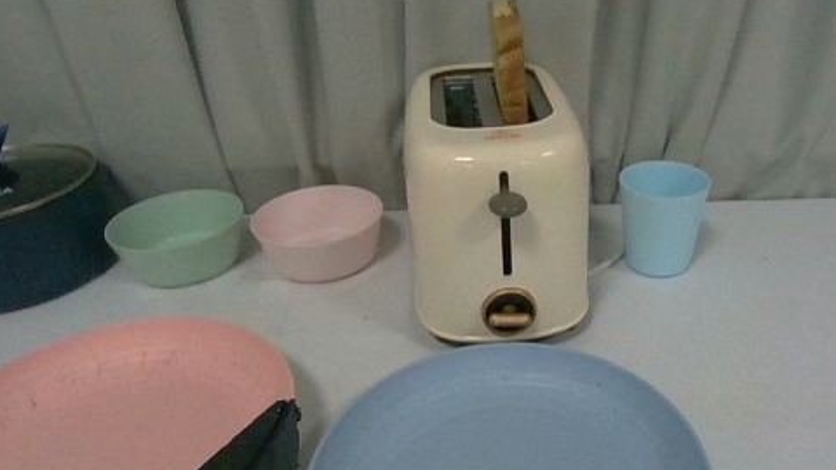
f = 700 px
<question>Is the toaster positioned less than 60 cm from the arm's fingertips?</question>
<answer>yep</answer>
